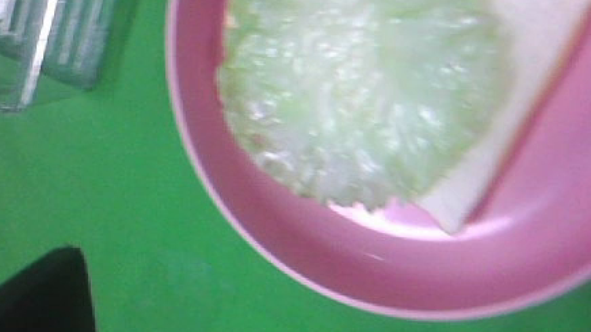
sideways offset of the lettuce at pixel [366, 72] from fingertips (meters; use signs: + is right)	0.016
